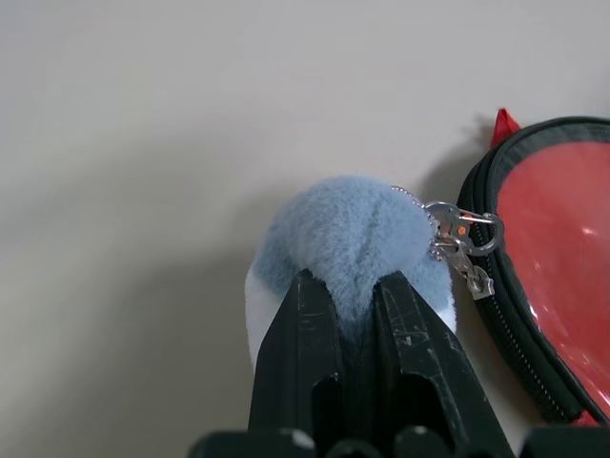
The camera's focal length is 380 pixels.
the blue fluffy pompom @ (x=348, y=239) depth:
8.4 centimeters
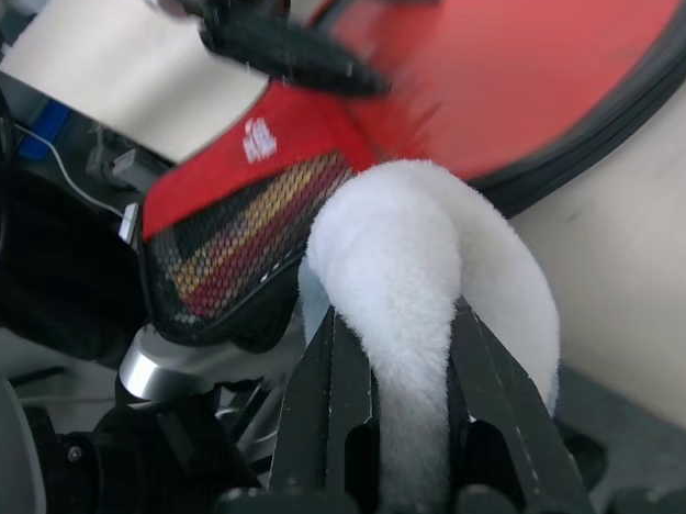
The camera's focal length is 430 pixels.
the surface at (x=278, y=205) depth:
18.6 centimeters
